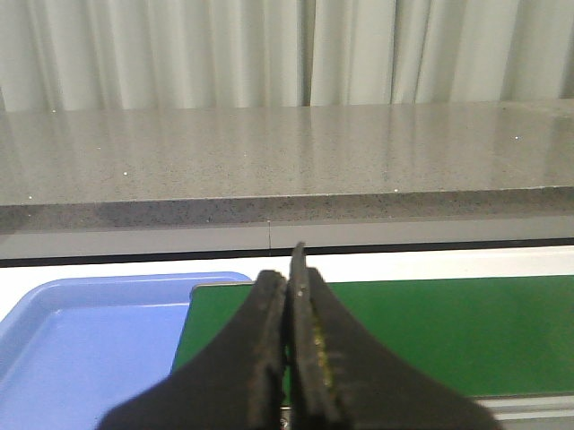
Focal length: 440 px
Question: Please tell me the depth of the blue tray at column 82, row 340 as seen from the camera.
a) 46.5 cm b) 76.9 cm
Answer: a)

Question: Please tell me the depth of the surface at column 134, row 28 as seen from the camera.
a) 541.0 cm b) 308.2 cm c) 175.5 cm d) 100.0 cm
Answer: d)

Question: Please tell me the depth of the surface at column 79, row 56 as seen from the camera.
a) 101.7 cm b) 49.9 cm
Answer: a)

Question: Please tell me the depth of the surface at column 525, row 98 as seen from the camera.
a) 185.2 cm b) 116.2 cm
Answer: b)

